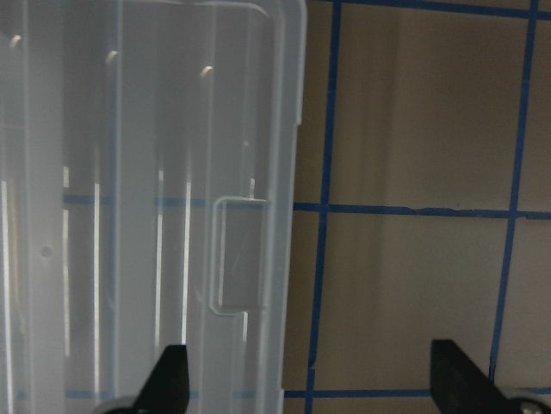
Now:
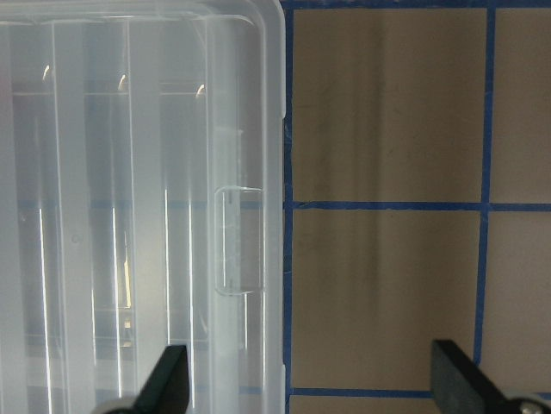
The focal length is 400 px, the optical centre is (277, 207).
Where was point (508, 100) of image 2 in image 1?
[349, 99]
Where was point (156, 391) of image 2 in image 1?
on the gripper
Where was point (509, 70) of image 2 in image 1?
[351, 67]
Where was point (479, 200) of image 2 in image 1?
[318, 201]
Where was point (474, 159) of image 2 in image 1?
[314, 159]
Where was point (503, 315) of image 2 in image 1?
[339, 316]
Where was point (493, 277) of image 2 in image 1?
[331, 278]
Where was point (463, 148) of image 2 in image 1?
[303, 147]
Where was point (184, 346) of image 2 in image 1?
on the gripper
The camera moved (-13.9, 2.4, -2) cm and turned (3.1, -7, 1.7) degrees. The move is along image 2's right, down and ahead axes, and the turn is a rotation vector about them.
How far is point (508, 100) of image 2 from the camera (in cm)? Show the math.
In image 1: (349, 99)
Lens distortion: small
Without the rotation = (349, 99) rotated by (-3.1, 7, -1.7) degrees = (397, 116)
Parallax in x = 397 - 508 = -111 px
Pixels from centre = 397 - 277 = 120 px
Depth = (focal length × move right - pixels from centre × move ahead) / parallax = (400 × (-13.9) - 120 × (-2)) / (-111) = (-5560 - (-240)) / (-111) = -5320 / (-111) = 47.9 cm
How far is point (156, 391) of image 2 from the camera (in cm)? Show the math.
In image 1: it moves with the camera, so can't triangulate
Estimated depth ≈ 11.4 cm
